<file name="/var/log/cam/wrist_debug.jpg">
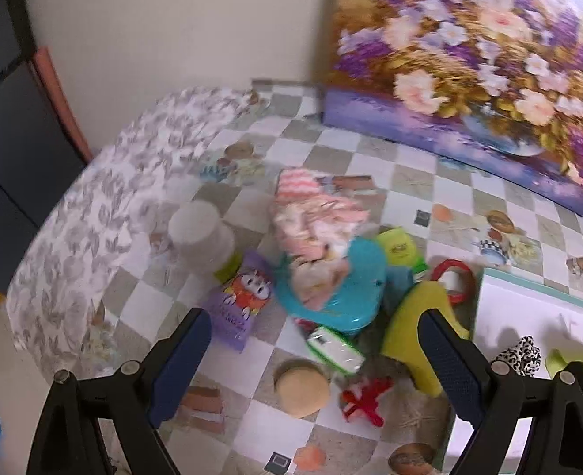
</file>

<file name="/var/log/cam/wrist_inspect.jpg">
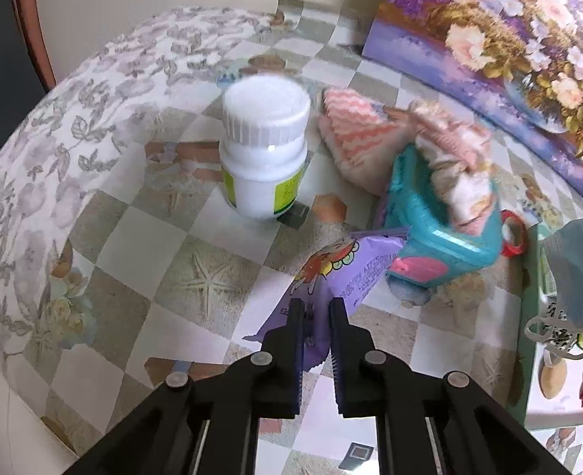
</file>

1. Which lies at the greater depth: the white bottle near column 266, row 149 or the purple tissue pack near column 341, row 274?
The white bottle.
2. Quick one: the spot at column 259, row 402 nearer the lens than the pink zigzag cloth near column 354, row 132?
Yes.
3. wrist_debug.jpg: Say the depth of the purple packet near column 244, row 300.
266 mm.
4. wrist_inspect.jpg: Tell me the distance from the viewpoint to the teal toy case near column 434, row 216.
135 mm.
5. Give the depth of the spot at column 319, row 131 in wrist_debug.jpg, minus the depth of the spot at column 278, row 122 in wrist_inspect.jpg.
317 mm.
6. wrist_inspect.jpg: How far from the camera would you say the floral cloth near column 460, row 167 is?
116 mm.
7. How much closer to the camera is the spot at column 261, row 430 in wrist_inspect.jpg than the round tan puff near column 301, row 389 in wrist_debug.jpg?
82 mm.
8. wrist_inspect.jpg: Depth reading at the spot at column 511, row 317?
201 mm.
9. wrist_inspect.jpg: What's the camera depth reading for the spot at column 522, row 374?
161 mm.
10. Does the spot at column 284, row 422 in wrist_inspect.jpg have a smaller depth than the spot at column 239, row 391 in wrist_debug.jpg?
Yes.
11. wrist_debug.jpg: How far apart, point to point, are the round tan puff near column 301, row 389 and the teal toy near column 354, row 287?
121 mm.
